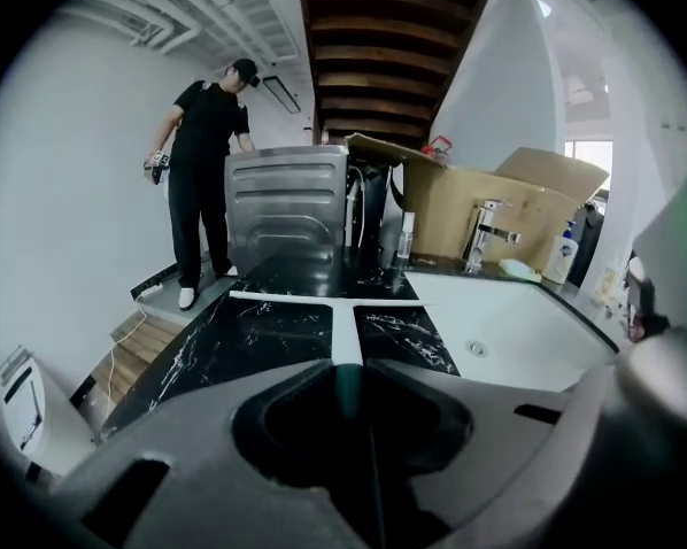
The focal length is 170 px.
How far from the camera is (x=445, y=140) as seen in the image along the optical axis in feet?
1.844

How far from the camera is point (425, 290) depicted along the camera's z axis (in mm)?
238

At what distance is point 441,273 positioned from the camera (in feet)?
1.135

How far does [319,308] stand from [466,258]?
43.8 cm

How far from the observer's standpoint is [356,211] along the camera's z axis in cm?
67.4

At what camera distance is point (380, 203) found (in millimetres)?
1909

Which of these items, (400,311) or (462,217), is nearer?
(400,311)

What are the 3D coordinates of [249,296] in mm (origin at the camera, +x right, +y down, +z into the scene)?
(-127, 30, 218)

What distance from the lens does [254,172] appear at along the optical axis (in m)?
0.569

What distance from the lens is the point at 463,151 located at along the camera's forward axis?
1.178 m

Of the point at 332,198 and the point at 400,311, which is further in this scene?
the point at 332,198

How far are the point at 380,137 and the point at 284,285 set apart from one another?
252.2cm

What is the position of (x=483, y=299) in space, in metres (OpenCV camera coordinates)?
(0.214, 0.038, 0.221)

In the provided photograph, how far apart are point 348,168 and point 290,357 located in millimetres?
645

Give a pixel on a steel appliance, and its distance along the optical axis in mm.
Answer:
[284,218], 643 mm

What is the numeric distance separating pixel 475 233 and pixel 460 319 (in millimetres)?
325

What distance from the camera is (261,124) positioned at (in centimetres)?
232.5

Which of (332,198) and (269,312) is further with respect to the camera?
(332,198)
